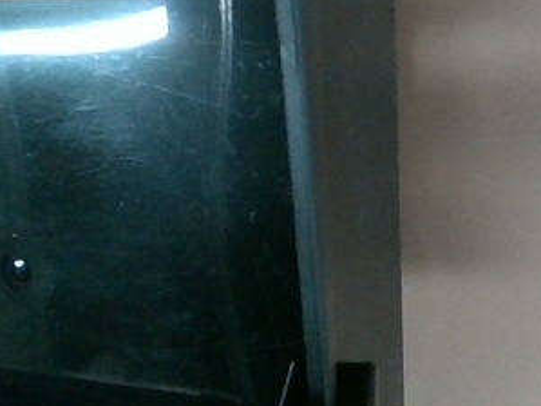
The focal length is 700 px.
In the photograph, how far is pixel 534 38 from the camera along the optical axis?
0.776 ft

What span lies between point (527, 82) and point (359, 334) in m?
0.13

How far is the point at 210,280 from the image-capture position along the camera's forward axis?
26.1 centimetres

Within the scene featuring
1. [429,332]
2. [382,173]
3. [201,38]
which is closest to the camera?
[382,173]

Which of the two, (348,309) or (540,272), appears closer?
(348,309)

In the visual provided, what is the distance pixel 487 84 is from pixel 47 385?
0.695ft

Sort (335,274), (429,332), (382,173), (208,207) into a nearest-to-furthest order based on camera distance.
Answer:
(335,274) < (382,173) < (208,207) < (429,332)

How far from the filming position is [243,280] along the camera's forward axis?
255 millimetres

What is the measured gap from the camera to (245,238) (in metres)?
0.25

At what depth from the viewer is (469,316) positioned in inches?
11.35

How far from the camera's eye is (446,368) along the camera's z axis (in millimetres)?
302

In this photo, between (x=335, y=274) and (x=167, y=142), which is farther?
(x=167, y=142)

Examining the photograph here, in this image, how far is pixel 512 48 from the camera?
0.24m

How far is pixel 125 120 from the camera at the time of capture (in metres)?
0.25

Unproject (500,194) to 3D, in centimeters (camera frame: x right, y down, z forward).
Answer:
(8.9, -0.3, 26.4)

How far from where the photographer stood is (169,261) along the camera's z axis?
10.46 inches

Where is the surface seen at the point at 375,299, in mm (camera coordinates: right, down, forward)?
(27, 25, 181)

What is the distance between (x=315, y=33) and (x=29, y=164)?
180 millimetres

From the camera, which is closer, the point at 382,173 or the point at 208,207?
the point at 382,173

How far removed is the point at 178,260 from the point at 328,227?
0.14 metres

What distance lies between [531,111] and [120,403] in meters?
0.20

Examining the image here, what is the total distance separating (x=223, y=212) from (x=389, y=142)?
69 millimetres

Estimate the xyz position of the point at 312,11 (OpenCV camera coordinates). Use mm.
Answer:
(7, -33, 120)
